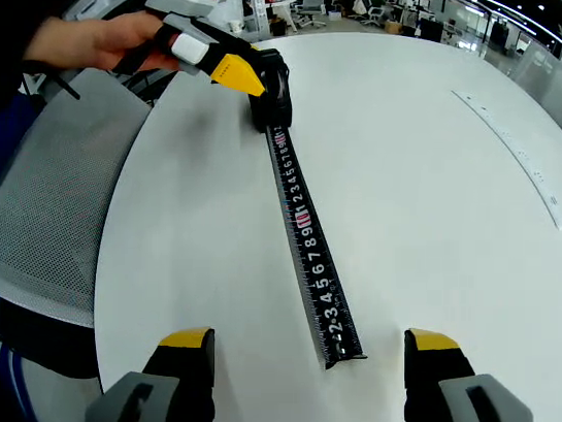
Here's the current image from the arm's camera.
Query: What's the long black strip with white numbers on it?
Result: A tape-measure blade
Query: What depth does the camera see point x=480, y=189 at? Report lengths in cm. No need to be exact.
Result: About 16cm
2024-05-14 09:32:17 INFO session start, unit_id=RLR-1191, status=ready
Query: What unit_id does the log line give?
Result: RLR-1191
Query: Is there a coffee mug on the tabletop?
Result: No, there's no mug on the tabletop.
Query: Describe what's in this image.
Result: A wrist or gripper camera view of a white table in an office, with a black tape measure pulled out across it, a second gripper at its far end and a person's hand at the upper left.
